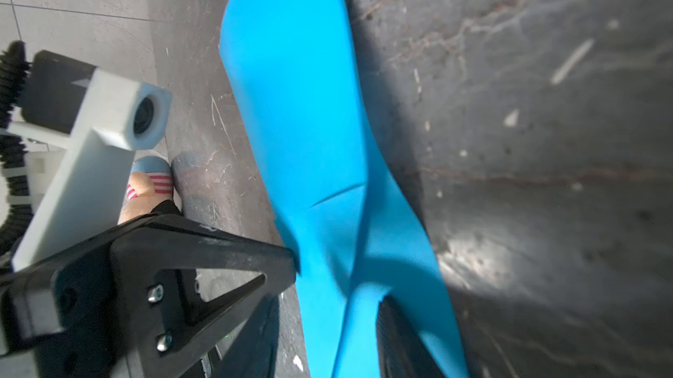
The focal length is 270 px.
TCP approach offset of the blue sheet @ (351, 229) (inches) ... 0.7
finger alignment to the blue sheet @ (351, 229) (inches; use signs: + is right and up) ... [0.4, 0.7]
